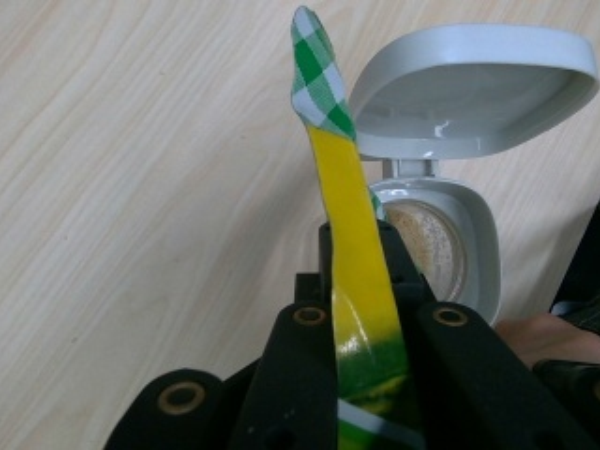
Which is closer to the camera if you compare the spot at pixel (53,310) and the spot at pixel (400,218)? the spot at pixel (400,218)
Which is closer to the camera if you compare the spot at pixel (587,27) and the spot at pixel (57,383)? the spot at pixel (57,383)
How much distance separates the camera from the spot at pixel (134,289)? 263 mm
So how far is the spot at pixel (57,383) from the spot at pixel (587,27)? 462 mm
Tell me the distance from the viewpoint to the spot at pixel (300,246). 275 mm
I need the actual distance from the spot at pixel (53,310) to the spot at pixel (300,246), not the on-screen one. 159 mm
